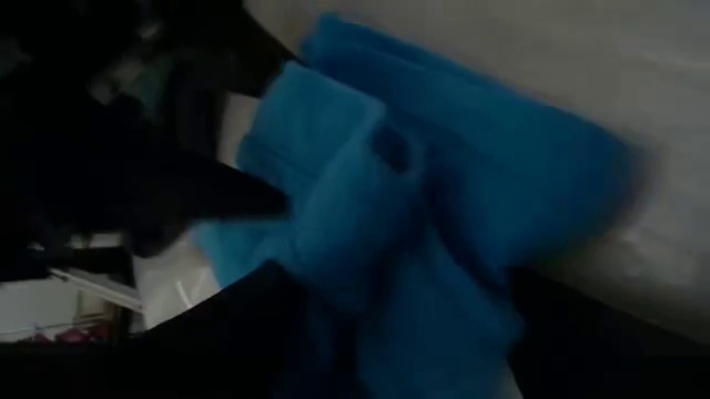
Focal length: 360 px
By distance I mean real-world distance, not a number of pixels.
Prompt: How much distance lies between the spot at pixel (310,242) and the spot at pixel (632,145), point to point? No need to be exact.
Response: 8 centimeters.

Prompt: How much distance lies between the spot at pixel (357,116) and the spot at pixel (164,92), point to point? No need to be exact.
Response: 21 centimeters.

Prompt: How much distance lies between the spot at pixel (407,53) and the spot at pixel (576,75), point to point? No need to be exact.
Response: 6 centimeters.

Prompt: depth check: the spot at pixel (114,85) beyond the spot at pixel (407,53)?
Response: Yes.

Prompt: Is the spot at pixel (164,92) nearer to the point the photo was taken from than the spot at pixel (576,75)?
Response: No.

Prompt: How much distance separates the camera from the spot at pixel (357,116)? No need to be exact.
Response: 10 centimeters.

